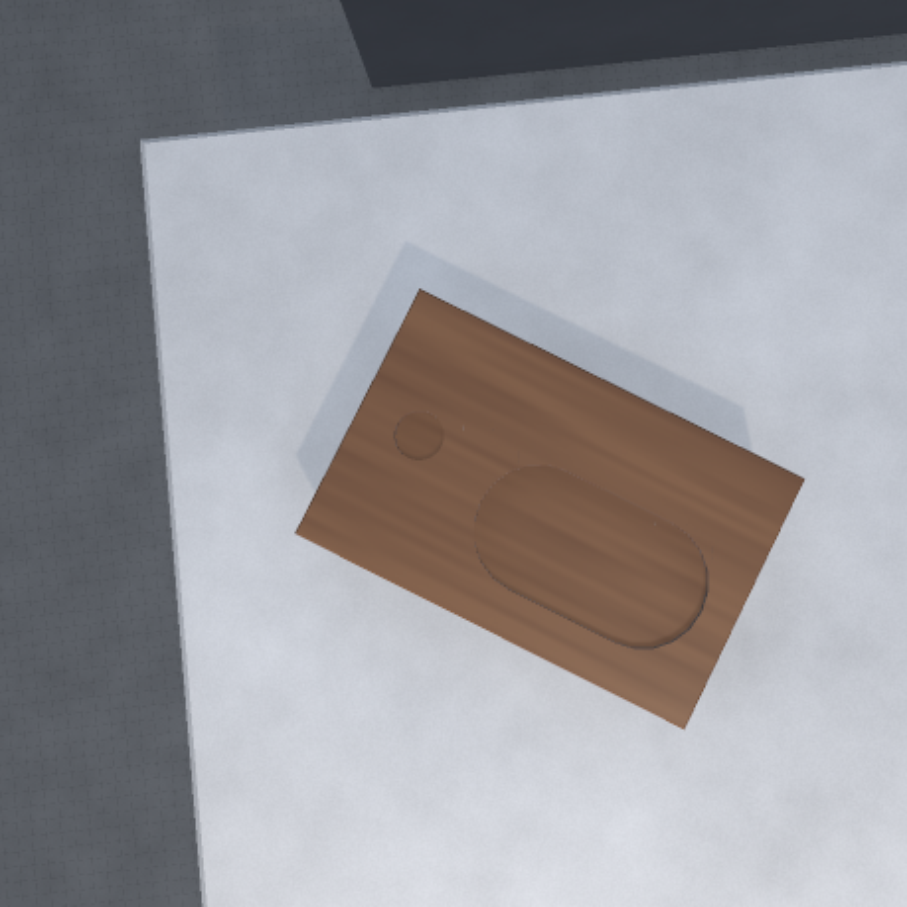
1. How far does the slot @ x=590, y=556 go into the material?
Around 0.4 cm.
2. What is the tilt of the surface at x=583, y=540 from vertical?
Around 90°.
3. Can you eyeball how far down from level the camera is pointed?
Around 85°.
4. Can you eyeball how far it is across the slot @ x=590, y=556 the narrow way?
Around 3.4 cm.
